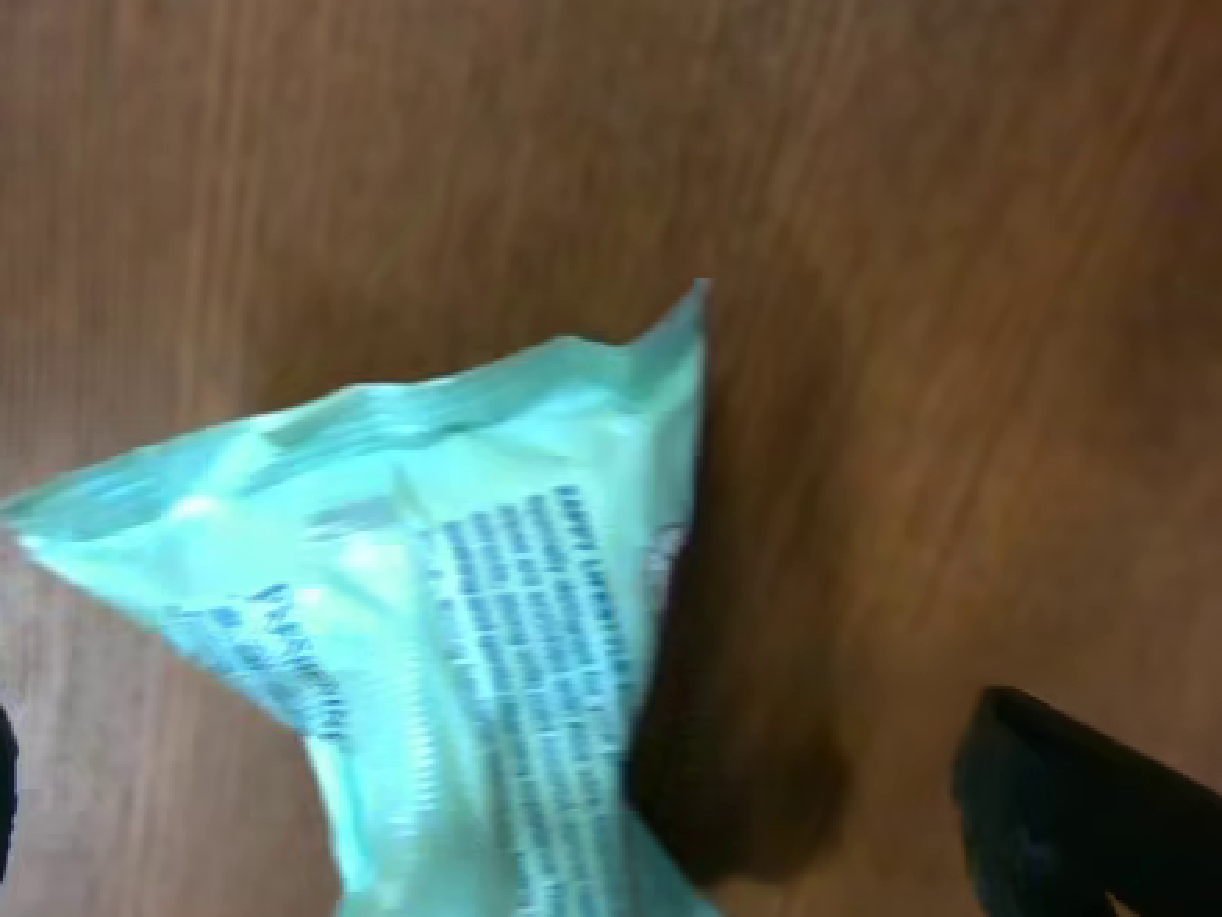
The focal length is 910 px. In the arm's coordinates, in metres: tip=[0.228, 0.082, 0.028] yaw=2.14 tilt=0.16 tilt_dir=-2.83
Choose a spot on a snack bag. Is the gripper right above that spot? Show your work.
Snack bag: pixel (390, 548)
Spot straight below the gripper: (509, 744)
Offset right in the image ≈ -0.012 m
Offset up in the image ≈ 0.021 m
Image right, in the arm's axes = (cos(yaw), sin(yaw)) = (cos(2.14), sin(2.14)) = (-0.539, 0.842)
Image up, in the arm's axes = (-sin(yaw), cos(yaw)) = (-0.842, -0.539)
Move = offset right × image right + offset up × image up = -0.012 × (-0.539, 0.842) + 0.021 × (-0.842, -0.539) = (-0.011, -0.021) m
Target = tip + move = (0.228, 0.082) + (-0.011, -0.021) = (0.217, 0.061) m
Distance to move = √((-0.011)² + (-0.021)²) = 0.024 m
Lined up (within 0.02 m)? 0.024 ≥ 0.02, so no
